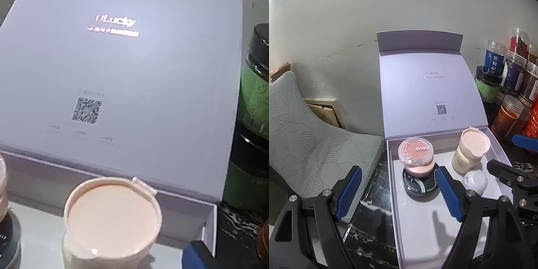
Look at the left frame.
[request] Planning a pinch grasp on the peach lid at pixel (112, 237): how wide is it?
[reply] around 5.8cm
[request] Work out how far the peach lid at pixel (112, 237) is from the camera's viewpoint.
[reply] around 17.2cm
